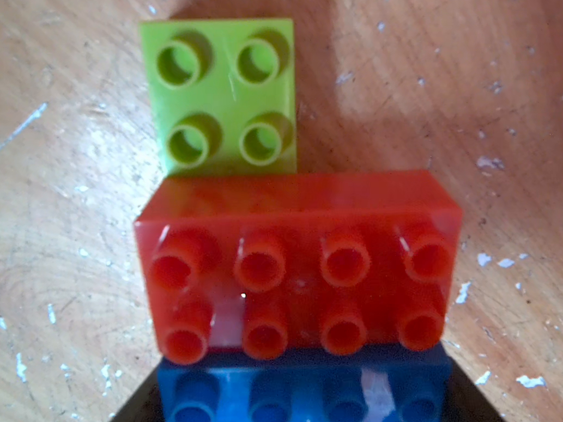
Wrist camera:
Q: Sliding the blue lego brick located at (370, 410) straight sideways in the image until it meets the lime brick located at (221, 67), which direction would it travel: right or left?
A: left B: right
A: A
Q: In Hebrew reading order, which of the blue lego brick located at (370, 410) or the lime brick located at (221, 67) would be read first?
A: the blue lego brick B: the lime brick
A: A
